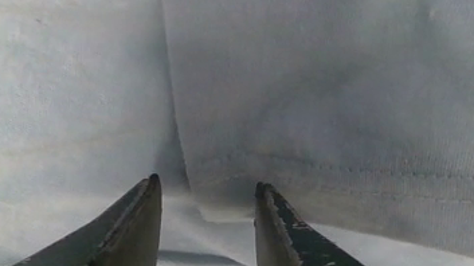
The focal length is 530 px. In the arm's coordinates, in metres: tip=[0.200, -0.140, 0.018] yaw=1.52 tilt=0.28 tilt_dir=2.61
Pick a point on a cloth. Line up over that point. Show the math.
Cloth: at (380, 11)
Spot straight below the gripper: (205, 180)
Offset right in the picture: about 0.043 m
Offset up in the picture: about 0.051 m
Picture right, in the arm's axes = (cos(yaw), sin(yaw)) = (cos(1.52), sin(1.52)) = (0.051, 0.999)
Picture up, in the arm's axes = (-sin(yaw), cos(yaw)) = (-0.999, 0.051)
Move = offset right * picture right + offset up * picture up = 0.043 * (0.051, 0.999) + 0.051 * (-0.999, 0.051) = (-0.049, 0.046) m
Target = tip + move = (0.200, -0.140) + (-0.049, 0.046) = (0.151, -0.094) m
Distance to move = sqrt((-0.049)^2 + 0.046^2) = 0.067 m
Lined up before the move (within 0.02 m)? 0.067 >= 0.02, so no
